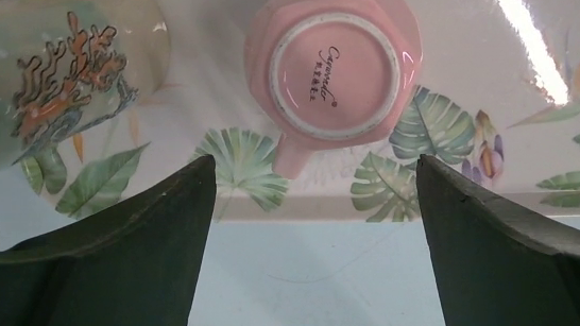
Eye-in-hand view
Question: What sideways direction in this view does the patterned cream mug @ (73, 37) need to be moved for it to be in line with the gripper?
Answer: Right

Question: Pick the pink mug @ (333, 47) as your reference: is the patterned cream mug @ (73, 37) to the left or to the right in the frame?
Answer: Left

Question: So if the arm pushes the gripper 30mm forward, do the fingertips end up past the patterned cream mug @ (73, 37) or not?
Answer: No

